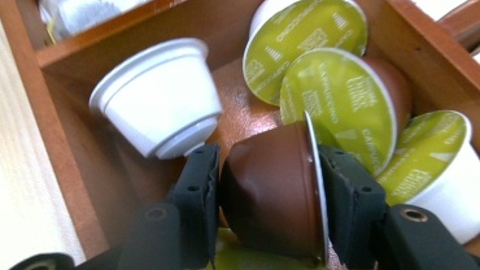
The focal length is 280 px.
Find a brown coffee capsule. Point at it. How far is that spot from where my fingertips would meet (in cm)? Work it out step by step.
Where the fingertips would meet: pixel (264, 166), depth ≈ 11.2 cm
Brown coffee capsule: pixel (269, 190), depth ≈ 7.4 cm
Ahead = object depth - fingertip depth = 7.4 - 11.2 = -3.8 cm
Right of the fingertips ≈ -0.2 cm
Down from the fingertips ≈ 0.4 cm
Distance = √(ahead² + right² + down²) = √((-3.8)² + (-0.2)² + 0.4²) = 3.8 cm
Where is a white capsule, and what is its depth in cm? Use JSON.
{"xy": [157, 104], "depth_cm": 9.9}
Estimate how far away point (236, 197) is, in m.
0.080
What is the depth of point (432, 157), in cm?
8.3
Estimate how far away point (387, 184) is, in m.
0.088
